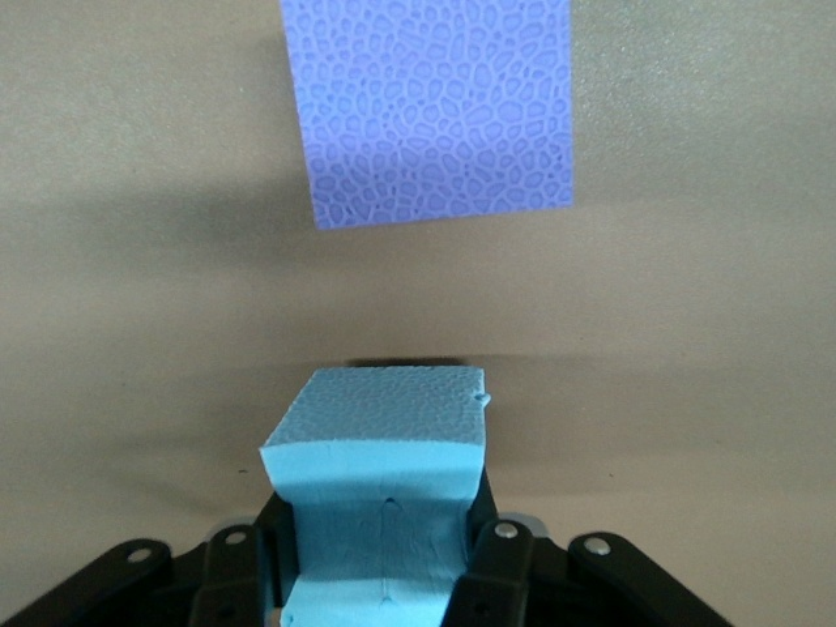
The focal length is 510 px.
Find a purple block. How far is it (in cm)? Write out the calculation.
Position in the image: (429, 107)
Edge pixels: (299, 115), (572, 110)
Apparent size = √((572 - 299)² + (115 - 110)²) = 273 px
Physical size ≈ 5.6 cm
Distance = focal length × physical size / apparent size = 510 × 5.6 / 273 = 10.5 cm
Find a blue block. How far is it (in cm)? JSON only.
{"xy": [378, 490], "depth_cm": 13.1}
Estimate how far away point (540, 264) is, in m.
0.17
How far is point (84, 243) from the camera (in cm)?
17.7
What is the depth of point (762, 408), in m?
0.18
